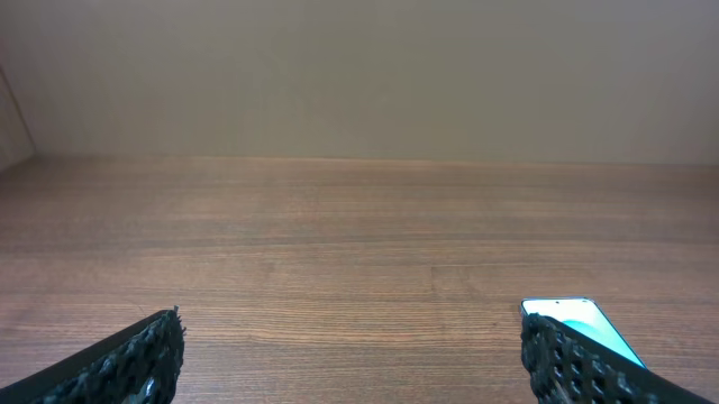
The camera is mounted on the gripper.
Question: Please report the left/right offset of the phone located at 578,312 from the gripper. Use centimetres.
Answer: Probably 19.6 cm to the right.

